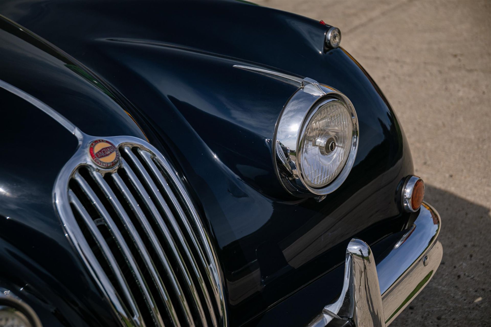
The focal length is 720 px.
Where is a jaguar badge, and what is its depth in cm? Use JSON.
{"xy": [104, 153], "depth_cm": 115.2}
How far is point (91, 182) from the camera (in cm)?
114.0
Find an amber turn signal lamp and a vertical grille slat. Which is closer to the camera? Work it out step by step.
Amber turn signal lamp: at (413, 193), depth ≈ 151.6 cm
Vertical grille slat: at (185, 221), depth ≈ 122.5 cm
Compare the depths: 122.5 < 151.6
Closer to the camera: vertical grille slat
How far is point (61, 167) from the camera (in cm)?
112.5
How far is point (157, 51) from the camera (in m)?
1.464
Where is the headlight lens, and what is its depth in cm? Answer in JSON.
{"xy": [325, 143], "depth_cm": 133.4}
